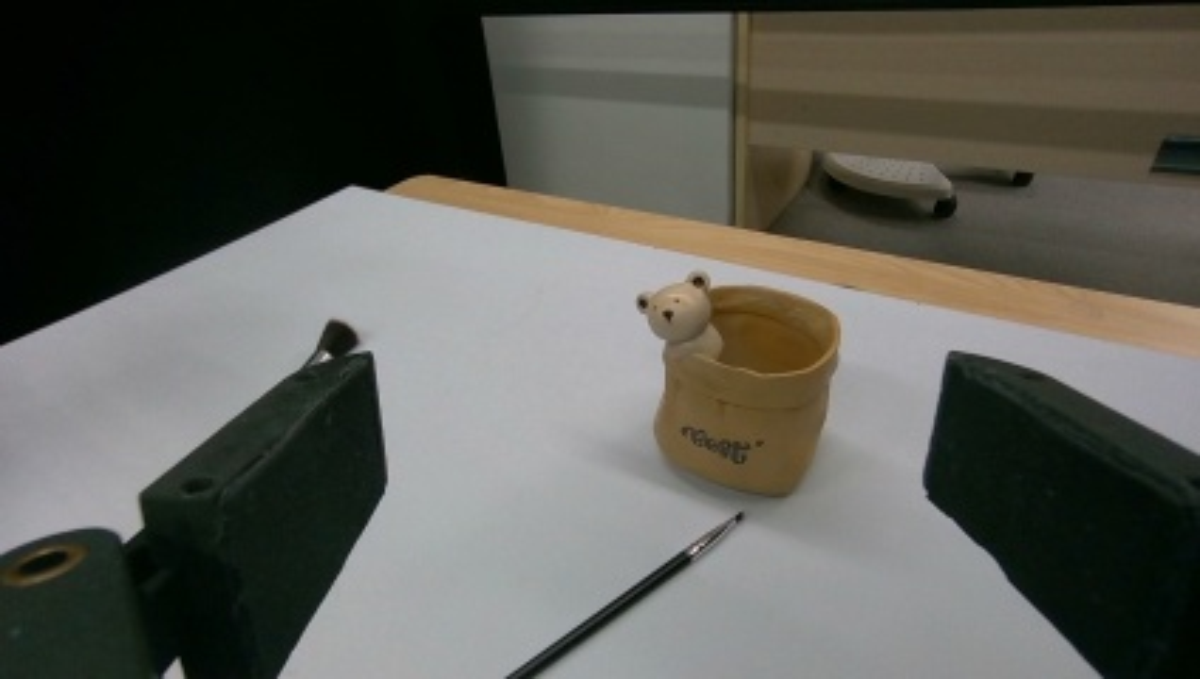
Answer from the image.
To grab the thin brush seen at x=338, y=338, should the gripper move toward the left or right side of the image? Left
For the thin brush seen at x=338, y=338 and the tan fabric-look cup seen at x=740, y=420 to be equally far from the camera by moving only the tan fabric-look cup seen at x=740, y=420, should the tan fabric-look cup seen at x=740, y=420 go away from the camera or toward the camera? Away from the camera
